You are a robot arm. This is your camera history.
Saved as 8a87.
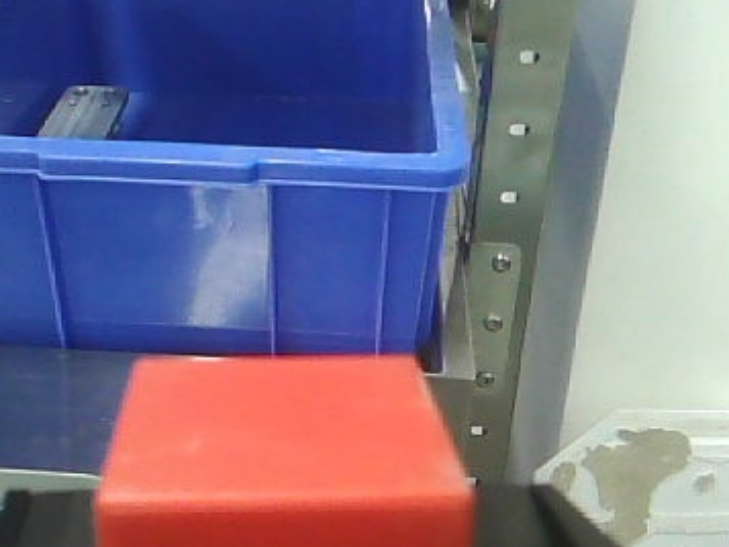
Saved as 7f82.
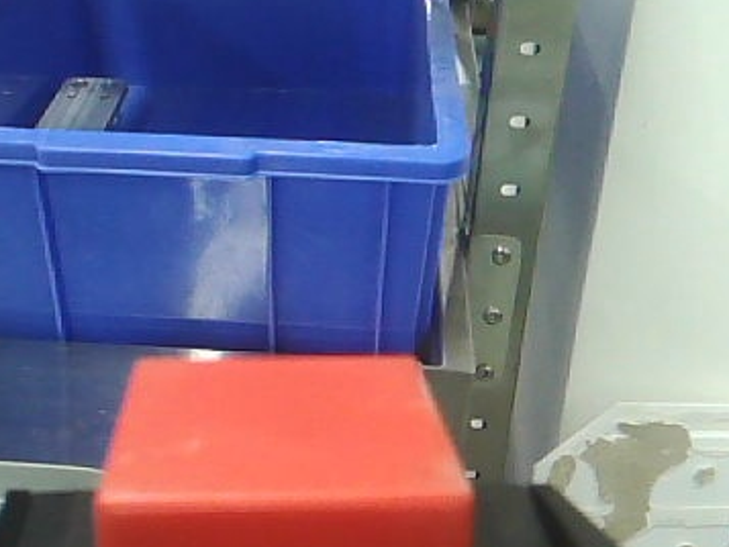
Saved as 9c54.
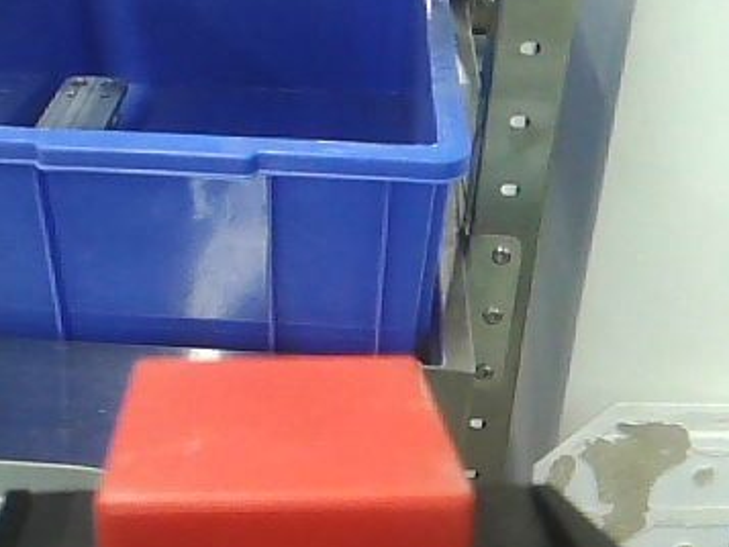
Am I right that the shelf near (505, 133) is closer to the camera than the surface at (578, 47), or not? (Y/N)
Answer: Y
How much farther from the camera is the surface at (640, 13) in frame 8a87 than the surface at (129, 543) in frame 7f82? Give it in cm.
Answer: 67
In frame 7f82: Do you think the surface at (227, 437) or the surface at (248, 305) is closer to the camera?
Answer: surface at (227, 437)
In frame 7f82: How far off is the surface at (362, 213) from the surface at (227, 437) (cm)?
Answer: 48
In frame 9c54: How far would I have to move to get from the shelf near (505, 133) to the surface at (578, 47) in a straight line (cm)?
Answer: 20
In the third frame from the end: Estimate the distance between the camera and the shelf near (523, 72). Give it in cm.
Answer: 69
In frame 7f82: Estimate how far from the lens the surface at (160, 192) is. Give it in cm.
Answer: 57
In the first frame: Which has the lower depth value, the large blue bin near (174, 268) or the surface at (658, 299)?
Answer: large blue bin near (174, 268)
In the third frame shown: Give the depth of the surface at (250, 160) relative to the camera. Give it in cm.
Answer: 54
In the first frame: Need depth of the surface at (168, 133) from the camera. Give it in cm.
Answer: 94
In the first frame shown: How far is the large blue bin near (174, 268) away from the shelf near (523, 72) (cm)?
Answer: 27
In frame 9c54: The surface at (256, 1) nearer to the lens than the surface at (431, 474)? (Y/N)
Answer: N
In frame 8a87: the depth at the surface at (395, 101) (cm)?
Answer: 101
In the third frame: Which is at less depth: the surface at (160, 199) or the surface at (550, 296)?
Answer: surface at (160, 199)
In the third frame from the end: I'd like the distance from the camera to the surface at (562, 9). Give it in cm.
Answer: 67
